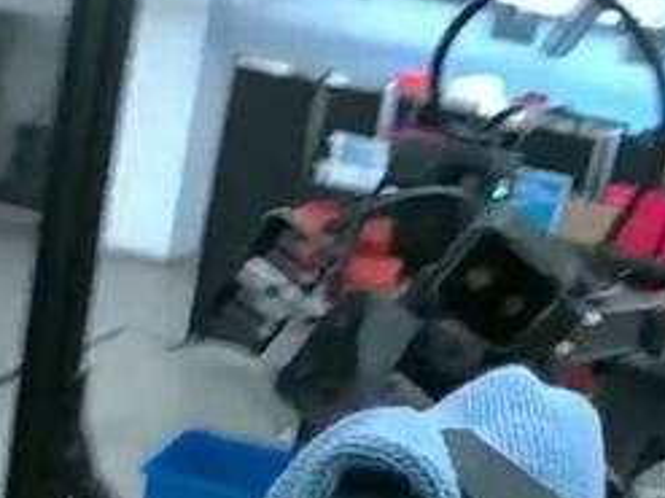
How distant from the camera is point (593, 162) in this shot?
460.2cm

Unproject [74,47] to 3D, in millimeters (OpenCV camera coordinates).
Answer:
(-168, -130, 577)

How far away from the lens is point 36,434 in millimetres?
605

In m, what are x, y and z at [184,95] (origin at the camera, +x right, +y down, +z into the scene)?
(-0.903, -0.925, 5.396)

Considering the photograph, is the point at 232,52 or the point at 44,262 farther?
the point at 232,52

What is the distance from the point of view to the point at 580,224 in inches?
90.09

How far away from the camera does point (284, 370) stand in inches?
13.62

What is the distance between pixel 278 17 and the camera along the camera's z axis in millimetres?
5314

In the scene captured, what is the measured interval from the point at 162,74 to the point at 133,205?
0.822 m

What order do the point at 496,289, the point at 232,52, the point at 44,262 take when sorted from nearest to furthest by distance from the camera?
the point at 496,289
the point at 44,262
the point at 232,52

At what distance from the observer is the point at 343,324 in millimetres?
334

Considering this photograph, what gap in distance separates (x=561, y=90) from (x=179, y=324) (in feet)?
8.556

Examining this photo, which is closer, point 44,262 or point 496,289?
point 496,289

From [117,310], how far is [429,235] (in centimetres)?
487.7

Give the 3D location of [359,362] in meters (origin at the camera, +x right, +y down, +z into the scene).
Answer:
(0.010, 0.042, 0.321)

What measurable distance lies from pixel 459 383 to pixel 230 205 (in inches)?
188.52

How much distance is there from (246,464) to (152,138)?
3183mm

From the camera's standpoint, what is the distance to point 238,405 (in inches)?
160.54

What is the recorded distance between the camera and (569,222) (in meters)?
2.289

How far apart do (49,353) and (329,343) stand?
13.01 inches

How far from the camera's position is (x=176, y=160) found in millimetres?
5420

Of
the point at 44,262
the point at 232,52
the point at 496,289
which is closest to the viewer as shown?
the point at 496,289
